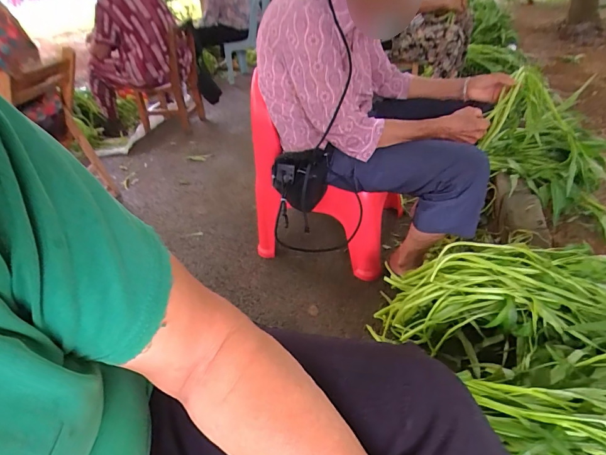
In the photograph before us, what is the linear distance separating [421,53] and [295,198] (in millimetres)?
1565

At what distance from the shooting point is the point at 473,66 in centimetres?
242.2

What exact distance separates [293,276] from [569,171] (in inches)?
35.12

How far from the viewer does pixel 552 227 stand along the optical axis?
117.6 centimetres

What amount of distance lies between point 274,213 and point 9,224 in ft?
3.274

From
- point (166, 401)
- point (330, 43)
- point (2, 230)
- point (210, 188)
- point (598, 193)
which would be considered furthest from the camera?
point (210, 188)

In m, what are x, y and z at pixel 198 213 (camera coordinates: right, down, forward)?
(-0.431, -0.056, 1.535)

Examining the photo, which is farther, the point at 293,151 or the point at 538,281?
the point at 293,151

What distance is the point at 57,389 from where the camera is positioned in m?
0.209

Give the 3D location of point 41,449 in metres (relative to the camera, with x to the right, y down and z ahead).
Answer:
(-0.141, 0.119, 0.199)

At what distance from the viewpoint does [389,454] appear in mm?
273

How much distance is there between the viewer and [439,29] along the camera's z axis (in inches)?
84.76

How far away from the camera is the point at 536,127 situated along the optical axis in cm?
122.9

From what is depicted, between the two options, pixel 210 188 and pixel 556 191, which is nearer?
pixel 556 191

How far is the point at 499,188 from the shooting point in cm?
124.0

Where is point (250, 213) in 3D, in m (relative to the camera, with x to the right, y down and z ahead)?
(-0.209, -0.056, 1.472)

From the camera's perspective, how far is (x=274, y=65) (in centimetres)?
89.8

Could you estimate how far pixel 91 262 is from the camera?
0.704ft

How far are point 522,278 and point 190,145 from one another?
1.869m

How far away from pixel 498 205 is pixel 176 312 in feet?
4.133

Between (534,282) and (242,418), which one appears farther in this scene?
(534,282)

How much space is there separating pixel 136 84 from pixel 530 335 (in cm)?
220.1

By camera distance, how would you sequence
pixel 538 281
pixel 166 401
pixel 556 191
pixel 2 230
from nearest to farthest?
pixel 2 230, pixel 166 401, pixel 538 281, pixel 556 191
